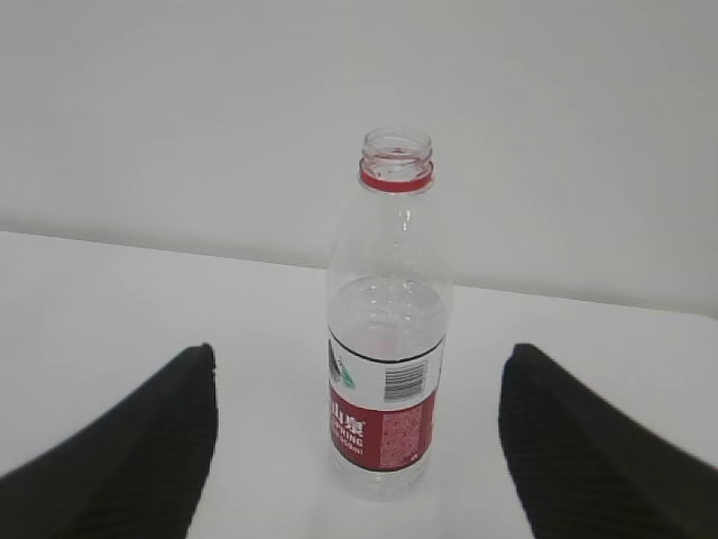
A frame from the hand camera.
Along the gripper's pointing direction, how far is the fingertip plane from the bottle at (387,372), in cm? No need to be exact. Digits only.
12
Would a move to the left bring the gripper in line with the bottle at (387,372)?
no
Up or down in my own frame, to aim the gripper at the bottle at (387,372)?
down
